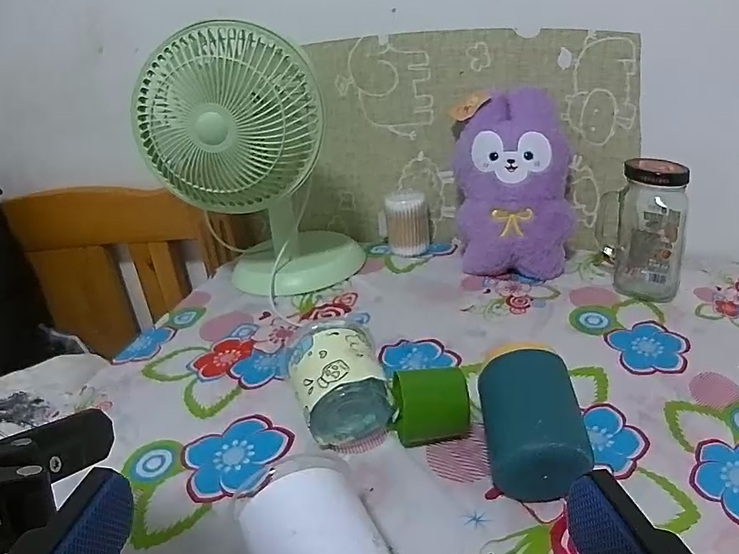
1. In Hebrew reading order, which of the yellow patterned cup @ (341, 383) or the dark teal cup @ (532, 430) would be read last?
the yellow patterned cup
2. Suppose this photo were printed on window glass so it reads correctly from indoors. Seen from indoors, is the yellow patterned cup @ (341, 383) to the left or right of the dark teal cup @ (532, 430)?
left
